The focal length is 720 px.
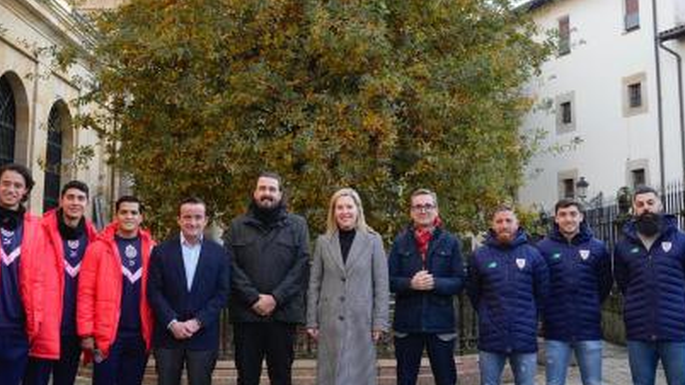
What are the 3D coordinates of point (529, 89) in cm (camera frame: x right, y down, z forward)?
(823, -453, 3220)

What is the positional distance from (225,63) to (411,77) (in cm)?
238

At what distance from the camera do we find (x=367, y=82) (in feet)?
28.4

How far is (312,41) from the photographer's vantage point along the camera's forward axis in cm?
879

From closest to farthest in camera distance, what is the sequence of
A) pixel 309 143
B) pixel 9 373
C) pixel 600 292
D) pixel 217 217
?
pixel 9 373
pixel 600 292
pixel 309 143
pixel 217 217

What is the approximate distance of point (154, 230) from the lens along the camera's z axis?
10.2m

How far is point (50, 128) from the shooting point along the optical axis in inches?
642

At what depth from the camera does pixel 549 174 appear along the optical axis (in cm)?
3078

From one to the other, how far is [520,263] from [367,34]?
13.8ft

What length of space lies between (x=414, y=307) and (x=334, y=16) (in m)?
4.73

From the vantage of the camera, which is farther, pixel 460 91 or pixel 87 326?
pixel 460 91

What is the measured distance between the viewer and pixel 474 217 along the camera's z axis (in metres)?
10.2

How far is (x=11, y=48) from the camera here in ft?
50.9

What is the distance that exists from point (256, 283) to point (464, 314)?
4.68m

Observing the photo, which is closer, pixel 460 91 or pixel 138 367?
pixel 138 367

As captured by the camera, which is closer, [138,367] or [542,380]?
[138,367]

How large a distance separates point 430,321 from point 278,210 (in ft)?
4.56

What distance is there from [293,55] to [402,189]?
2307mm

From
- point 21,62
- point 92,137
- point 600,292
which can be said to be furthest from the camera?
point 92,137

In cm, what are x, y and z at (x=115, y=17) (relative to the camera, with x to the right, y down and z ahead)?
(-316, -242, 1009)

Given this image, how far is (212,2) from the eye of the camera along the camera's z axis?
8.74 metres

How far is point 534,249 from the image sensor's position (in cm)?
530

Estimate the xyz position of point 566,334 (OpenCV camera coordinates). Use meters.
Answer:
(1.61, 1.02, 5.15)
